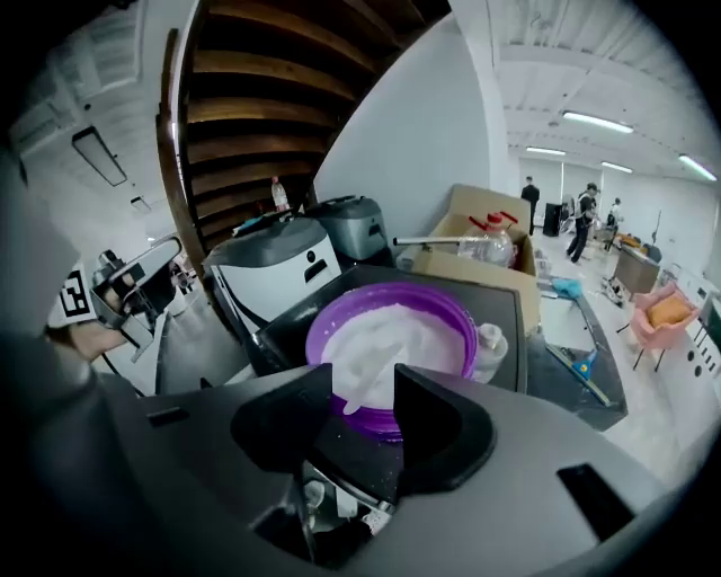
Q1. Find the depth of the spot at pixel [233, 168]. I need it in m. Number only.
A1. 0.989

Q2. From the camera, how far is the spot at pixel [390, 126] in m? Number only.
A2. 1.024

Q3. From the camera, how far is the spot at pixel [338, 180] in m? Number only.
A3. 1.530

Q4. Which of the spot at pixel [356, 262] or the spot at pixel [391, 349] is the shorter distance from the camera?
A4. spot at pixel [391, 349]

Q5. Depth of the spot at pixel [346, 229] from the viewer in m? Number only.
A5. 1.104

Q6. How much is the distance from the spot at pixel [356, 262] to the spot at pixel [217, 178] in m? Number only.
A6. 1.234

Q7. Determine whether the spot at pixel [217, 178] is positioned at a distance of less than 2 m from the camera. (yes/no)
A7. yes

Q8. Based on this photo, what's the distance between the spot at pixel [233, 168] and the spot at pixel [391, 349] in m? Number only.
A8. 1.614

